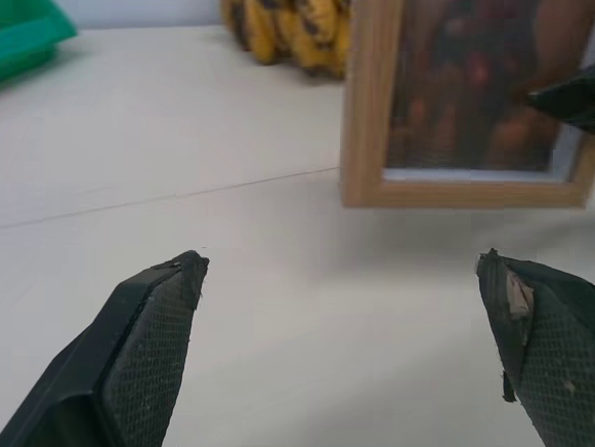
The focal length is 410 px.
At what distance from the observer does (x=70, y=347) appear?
64 mm

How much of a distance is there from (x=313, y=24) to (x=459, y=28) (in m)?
0.299

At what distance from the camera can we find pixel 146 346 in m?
0.069

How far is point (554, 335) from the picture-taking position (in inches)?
2.74

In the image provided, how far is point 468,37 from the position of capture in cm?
17.6

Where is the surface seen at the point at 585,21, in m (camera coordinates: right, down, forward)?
(0.125, -0.088, 0.172)

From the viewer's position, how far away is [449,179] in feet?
0.665

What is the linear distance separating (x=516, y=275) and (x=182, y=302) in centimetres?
7.2

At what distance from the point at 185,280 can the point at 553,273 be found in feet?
0.254

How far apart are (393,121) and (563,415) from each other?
0.150 meters

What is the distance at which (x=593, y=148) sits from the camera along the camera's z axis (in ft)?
0.633

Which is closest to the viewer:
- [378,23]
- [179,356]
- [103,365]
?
[103,365]

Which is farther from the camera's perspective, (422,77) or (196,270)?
(422,77)

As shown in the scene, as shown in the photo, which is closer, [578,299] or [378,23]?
[578,299]

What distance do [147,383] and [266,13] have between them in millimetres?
488

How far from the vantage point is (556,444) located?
0.069m

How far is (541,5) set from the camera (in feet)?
0.560

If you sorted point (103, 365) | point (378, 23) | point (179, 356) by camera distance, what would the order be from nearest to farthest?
point (103, 365) → point (179, 356) → point (378, 23)

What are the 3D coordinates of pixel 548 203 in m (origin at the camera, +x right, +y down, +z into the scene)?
(0.133, -0.011, 0.209)

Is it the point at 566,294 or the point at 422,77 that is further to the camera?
the point at 422,77

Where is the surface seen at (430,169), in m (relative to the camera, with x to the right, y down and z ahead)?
(0.069, -0.028, 0.207)

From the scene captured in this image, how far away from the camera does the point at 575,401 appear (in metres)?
0.064

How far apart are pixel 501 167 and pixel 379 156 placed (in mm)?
69
